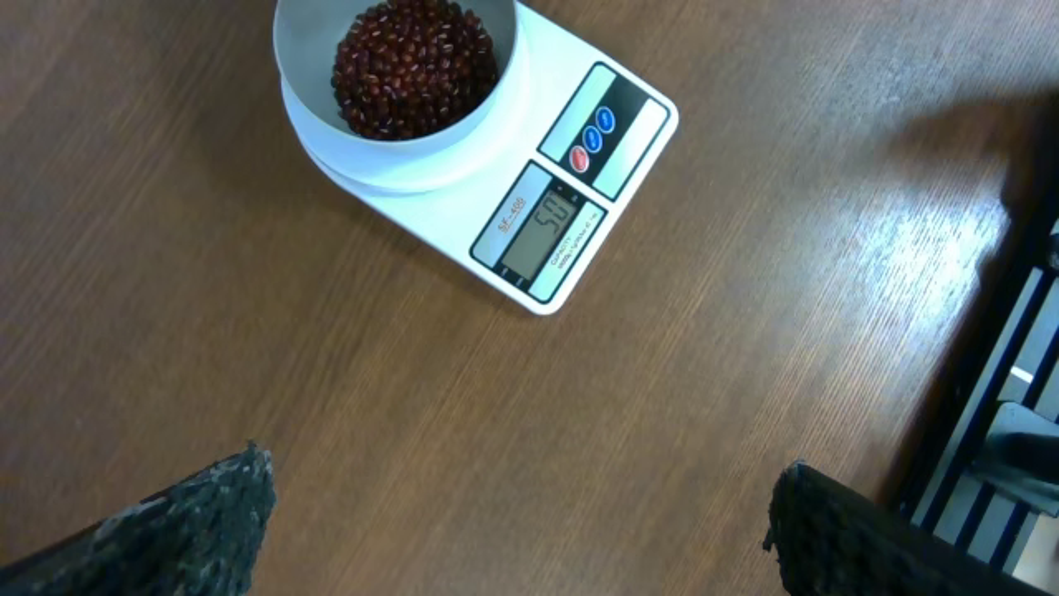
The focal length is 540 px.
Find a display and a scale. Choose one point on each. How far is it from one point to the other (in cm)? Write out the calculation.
Display: at (550, 221), depth ≈ 31.6 cm
Scale: at (513, 199), depth ≈ 31.4 cm
Gap across the image ≈ 2.5 cm
Depth gap = 31.6 − 31.4 = 0.2 cm
Straight-line distance = √(gap across the image² + depth gap²) = √(2.5² + 0.2²) = 2.5 cm
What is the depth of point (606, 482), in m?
0.317
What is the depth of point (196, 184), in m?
0.342
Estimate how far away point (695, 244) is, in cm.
33.1
